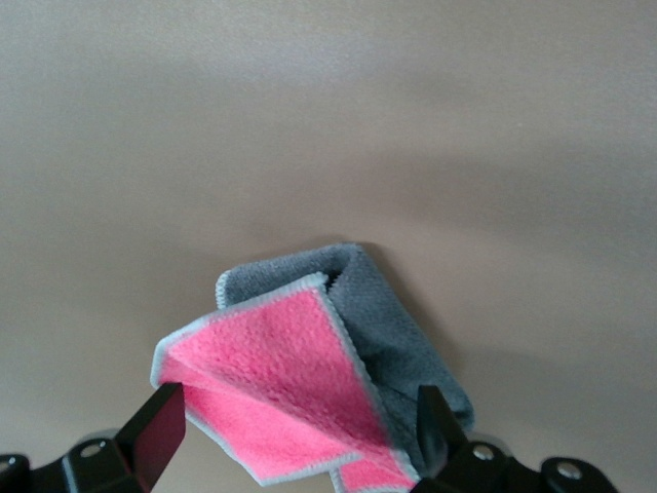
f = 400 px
1. The spot at pixel [231, 49] is how far from the camera (cm)? Number only.
16.6
2. Tell me the distance between the camera and the spot at pixel [132, 289]. (in cm) Number only.
22.3
3. Find the distance between the spot at pixel [531, 311] and the camera. (in cm) Number only.
17.3
4. What's the depth to the spot at pixel [552, 73] (cm)? Number only.
14.2
5. Find the distance between the spot at pixel [531, 311] and the spot at pixel [552, 73]. (in cm) Number only.
9.6
